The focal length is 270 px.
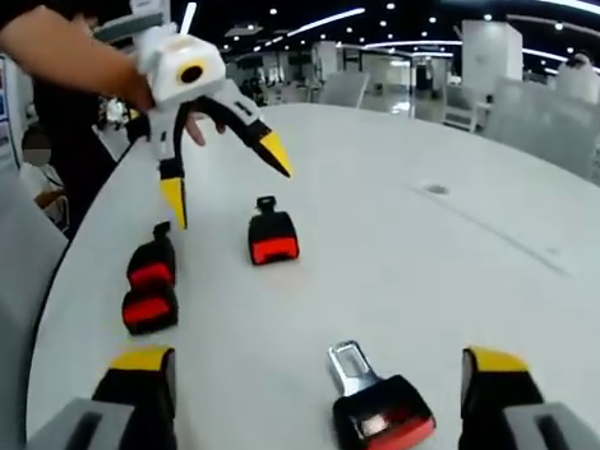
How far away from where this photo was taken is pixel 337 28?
16.977ft

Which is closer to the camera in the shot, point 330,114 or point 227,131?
point 227,131

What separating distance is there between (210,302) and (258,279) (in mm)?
52

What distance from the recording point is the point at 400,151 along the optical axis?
1.918 ft

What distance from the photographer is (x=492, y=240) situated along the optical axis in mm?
271

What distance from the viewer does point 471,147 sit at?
633mm

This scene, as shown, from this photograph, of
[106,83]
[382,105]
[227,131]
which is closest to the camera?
[106,83]

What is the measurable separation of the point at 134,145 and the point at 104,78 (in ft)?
3.67

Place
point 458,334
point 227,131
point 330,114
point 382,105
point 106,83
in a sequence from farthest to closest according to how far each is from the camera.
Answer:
point 382,105 > point 330,114 > point 227,131 > point 106,83 > point 458,334

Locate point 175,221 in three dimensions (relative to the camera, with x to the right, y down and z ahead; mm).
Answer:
(-187, -7, 374)

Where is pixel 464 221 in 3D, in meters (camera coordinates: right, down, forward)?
(0.220, -0.007, 0.314)

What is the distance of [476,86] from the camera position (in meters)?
3.42

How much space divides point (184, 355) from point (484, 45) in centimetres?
530.4

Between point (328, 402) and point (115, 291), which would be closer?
point (328, 402)

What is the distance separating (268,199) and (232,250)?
12.0cm

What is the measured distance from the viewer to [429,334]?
0.589 ft

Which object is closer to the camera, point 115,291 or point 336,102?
point 115,291

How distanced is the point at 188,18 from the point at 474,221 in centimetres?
539.4

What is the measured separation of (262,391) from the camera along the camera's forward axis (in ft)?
0.51

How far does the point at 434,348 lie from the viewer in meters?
0.17

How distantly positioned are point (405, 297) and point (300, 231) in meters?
0.15

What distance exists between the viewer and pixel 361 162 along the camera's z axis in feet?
1.73

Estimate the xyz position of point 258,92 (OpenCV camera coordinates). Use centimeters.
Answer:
(-98.5, -312.4, 574.6)
